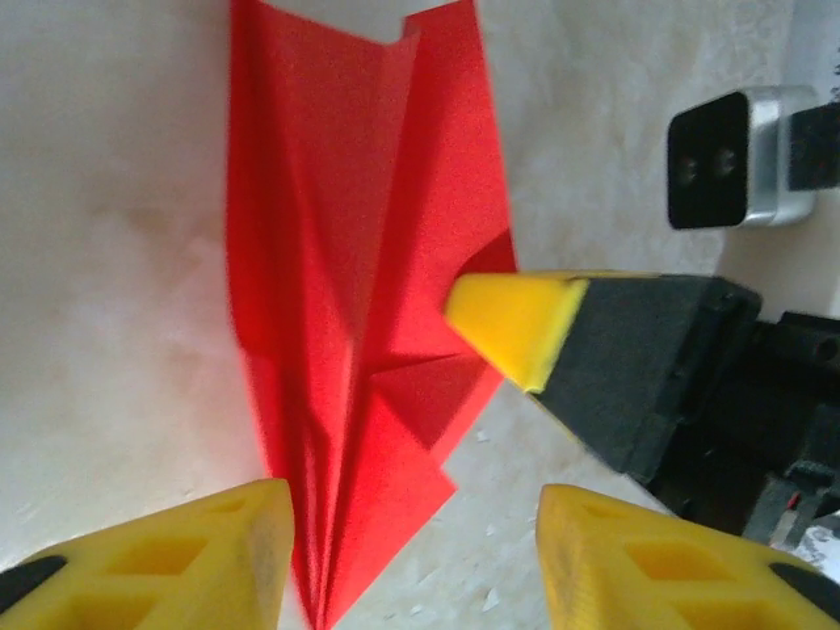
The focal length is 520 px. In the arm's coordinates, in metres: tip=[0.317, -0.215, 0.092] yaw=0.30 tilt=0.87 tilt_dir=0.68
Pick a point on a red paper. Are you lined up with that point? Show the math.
Red paper: at (369, 197)
Where the gripper would land if lowered vertically: (212, 409)
Error right in the image ≈ 0.043 m
Error up in the image ≈ 0.060 m
Image right, in the arm's axes = (cos(yaw), sin(yaw)) = (cos(0.30), sin(0.30)) = (0.955, 0.296)
Image up, in the arm's axes = (-sin(yaw), cos(yaw)) = (-0.296, 0.955)
Move = error right × image right + error up × image up = 0.043 × (0.955, 0.296) + 0.060 × (-0.296, 0.955) = (0.023, 0.070) m
Target = tip + move = (0.317, -0.215) + (0.023, 0.070) = (0.340, -0.145) m
Length of the move = √(0.023² + 0.070²) = 0.074 m
Lined up (within 0.02 m)? 0.074 ≥ 0.02, so no
